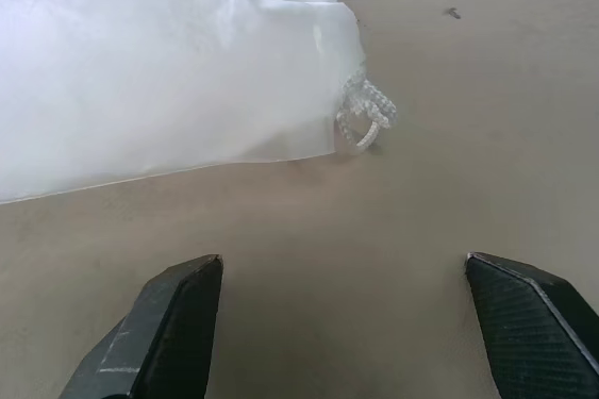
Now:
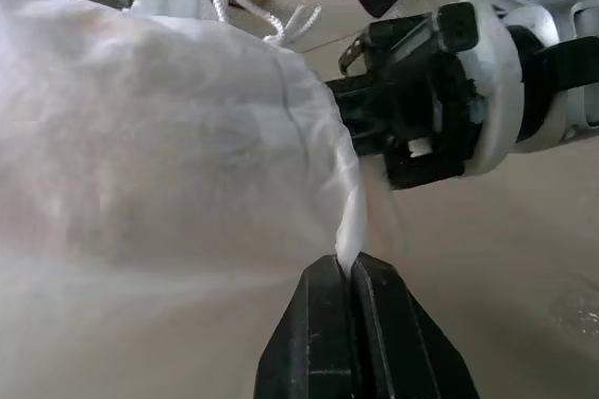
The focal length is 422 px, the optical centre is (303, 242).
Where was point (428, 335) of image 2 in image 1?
on the gripper
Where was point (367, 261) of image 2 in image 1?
on the gripper
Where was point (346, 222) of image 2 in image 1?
moved
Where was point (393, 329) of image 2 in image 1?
on the gripper
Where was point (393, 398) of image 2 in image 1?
on the gripper
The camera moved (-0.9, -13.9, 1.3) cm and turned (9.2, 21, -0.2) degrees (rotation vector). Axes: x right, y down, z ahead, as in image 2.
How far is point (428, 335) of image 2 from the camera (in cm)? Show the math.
Match in image 1: it moves with the camera, so can't triangulate
Estimated depth ≈ 6.6 cm
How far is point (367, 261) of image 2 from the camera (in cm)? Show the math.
Match in image 1: it moves with the camera, so can't triangulate
Estimated depth ≈ 8.7 cm
